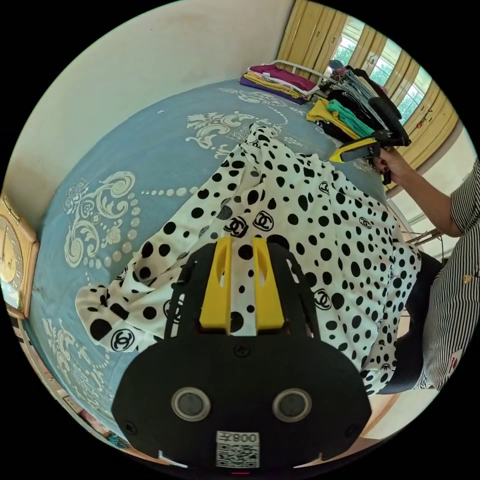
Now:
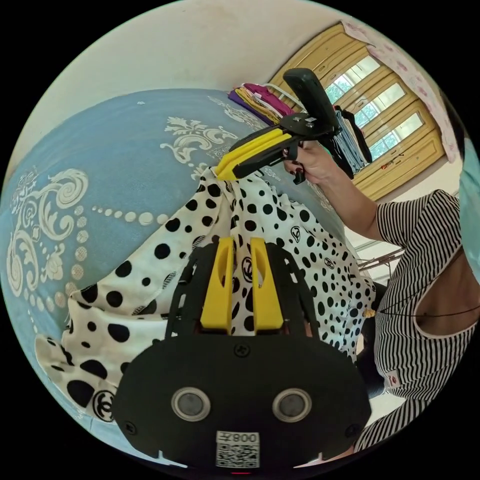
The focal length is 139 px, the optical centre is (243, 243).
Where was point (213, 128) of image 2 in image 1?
[230, 115]
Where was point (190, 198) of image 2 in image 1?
[214, 172]
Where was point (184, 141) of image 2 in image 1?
[205, 131]
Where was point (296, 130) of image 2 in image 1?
moved
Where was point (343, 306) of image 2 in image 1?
[383, 270]
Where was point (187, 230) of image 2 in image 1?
[215, 196]
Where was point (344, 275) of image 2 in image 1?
[384, 238]
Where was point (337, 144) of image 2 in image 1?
[361, 103]
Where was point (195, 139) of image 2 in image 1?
[214, 128]
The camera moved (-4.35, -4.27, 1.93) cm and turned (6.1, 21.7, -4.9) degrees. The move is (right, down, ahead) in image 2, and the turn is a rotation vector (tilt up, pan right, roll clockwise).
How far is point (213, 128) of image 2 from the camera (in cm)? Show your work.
In image 1: (230, 115)
Lens distortion: too large to triangulate
Depth by eye ≈ 27.0 cm
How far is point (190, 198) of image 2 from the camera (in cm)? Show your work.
In image 1: (214, 172)
Lens distortion: too large to triangulate
Depth by eye ≈ 17.3 cm
